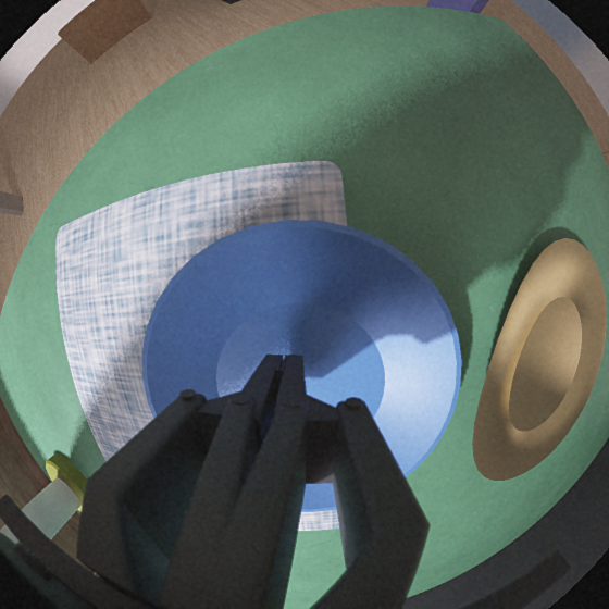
<question>how far away is the point at (395, 285) from the plate at (315, 313)</question>
<answer>I get 38 millimetres.</answer>
<question>how far away is the point at (268, 143) from the point at (65, 340)</question>
<answer>I get 197 millimetres.</answer>
<question>how far away is the point at (531, 223) from the point at (541, 410)</question>
<answer>I get 150 millimetres.</answer>
<question>how far away is the point at (41, 327) from the point at (212, 397)</question>
<answer>I get 179 millimetres.</answer>
<question>Find the depth of the plate at (315, 313).</question>
<answer>That's 111 millimetres.</answer>
<question>Tell me how far into the scene the point at (212, 397) sits, measured from the camera.</question>
<answer>Looks like 114 millimetres.</answer>
